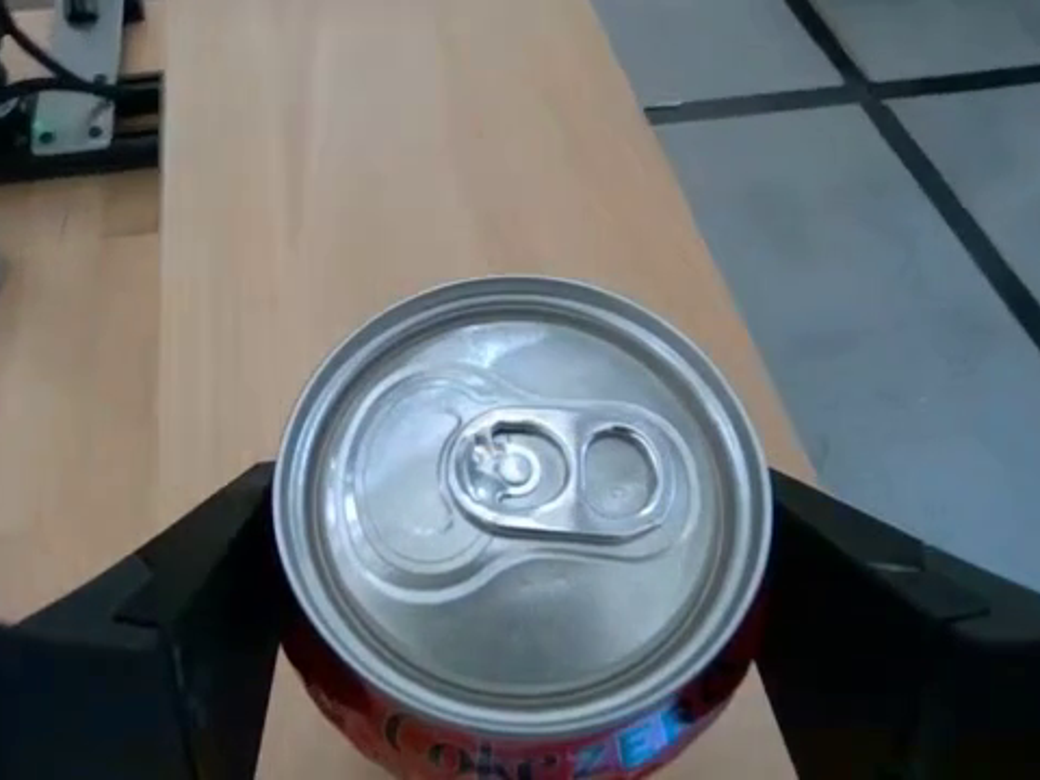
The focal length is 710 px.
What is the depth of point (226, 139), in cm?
28.2
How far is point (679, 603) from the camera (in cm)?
7.4
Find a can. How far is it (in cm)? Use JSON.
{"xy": [525, 501], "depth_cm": 7.8}
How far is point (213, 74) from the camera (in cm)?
30.3
